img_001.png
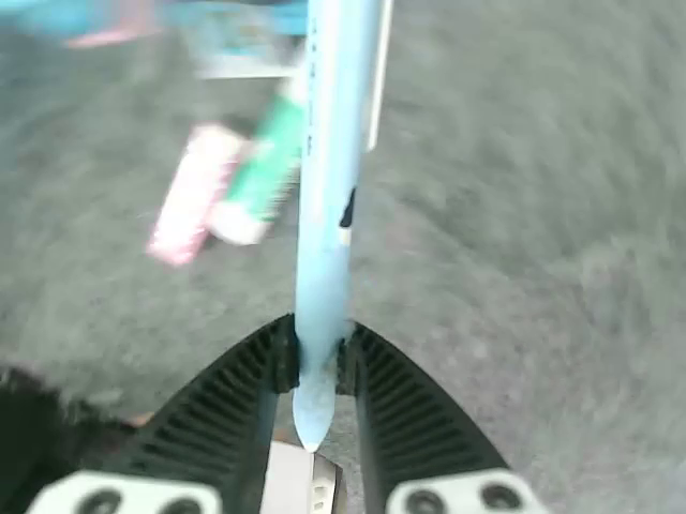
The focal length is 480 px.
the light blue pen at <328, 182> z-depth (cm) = 10.7
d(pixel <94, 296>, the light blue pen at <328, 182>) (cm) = 16.4
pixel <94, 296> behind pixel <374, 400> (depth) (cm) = 11.8
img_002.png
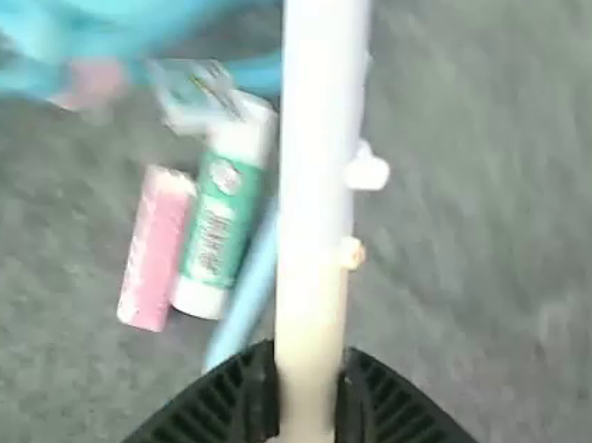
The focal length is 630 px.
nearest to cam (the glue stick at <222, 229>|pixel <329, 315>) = pixel <329, 315>
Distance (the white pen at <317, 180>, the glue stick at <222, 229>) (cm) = 13.0
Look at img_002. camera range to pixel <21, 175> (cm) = 25.0
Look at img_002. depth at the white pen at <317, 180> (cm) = 11.0
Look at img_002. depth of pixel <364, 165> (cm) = 11.2
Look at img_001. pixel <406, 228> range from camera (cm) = 20.7
